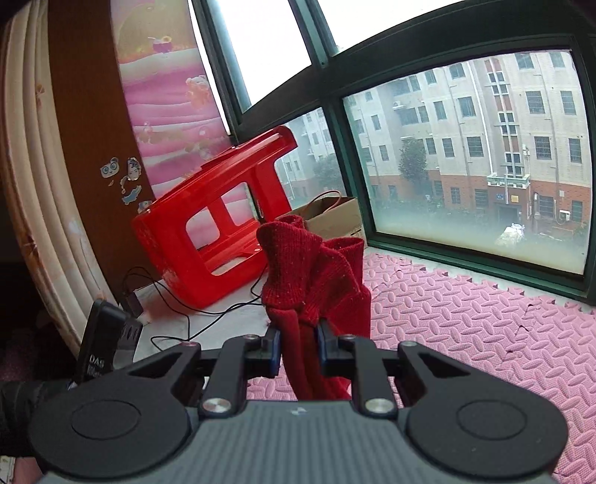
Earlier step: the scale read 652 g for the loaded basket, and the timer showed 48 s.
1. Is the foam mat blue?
No, it's pink.
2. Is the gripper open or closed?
The gripper is closed on a red knitted item.
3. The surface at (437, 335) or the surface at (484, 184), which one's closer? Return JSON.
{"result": "surface at (437, 335)"}
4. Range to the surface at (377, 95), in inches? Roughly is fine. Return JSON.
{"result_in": 21}
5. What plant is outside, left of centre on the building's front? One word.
Tree
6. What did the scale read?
The scale read 652 g.
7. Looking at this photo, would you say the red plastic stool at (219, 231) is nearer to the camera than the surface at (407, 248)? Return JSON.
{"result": false}
